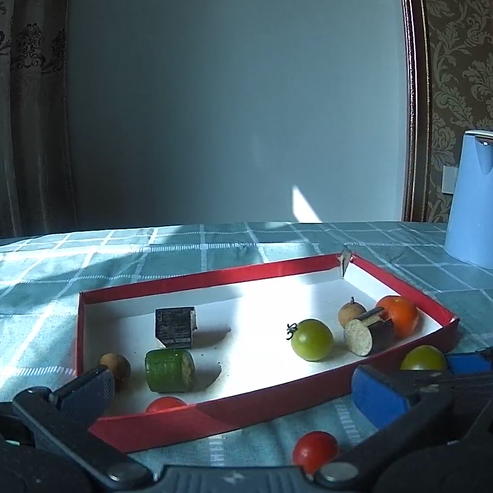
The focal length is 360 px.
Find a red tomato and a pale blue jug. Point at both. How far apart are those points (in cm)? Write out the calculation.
Red tomato: pixel (164, 402), depth ~ 21.4 cm
Pale blue jug: pixel (485, 216), depth ~ 49.4 cm
Offset across the image ~ 50.1 cm
Depth offset = 49.4 - 21.4 = 28.0 cm
Straight-line distance = sqrt(offset across the image**2 + depth offset**2) = sqrt(50.1**2 + 28.0**2) = 57.4 cm
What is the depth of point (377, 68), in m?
0.98
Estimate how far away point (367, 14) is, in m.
0.92
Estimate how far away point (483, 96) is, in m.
0.86
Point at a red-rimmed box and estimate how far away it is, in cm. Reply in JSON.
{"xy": [250, 379], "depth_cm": 27.3}
